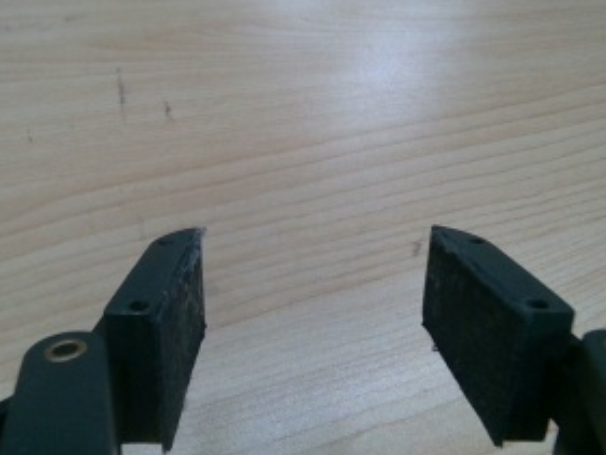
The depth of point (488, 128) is 24.1 centimeters.
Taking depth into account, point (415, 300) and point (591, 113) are 16.1 centimeters apart.
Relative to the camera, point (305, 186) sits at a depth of 20.5 centimeters.
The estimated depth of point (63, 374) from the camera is 6.1 centimeters.
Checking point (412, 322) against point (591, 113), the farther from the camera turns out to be point (591, 113).
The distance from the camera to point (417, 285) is 18.1 centimeters.
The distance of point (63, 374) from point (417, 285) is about 14.2 centimeters.
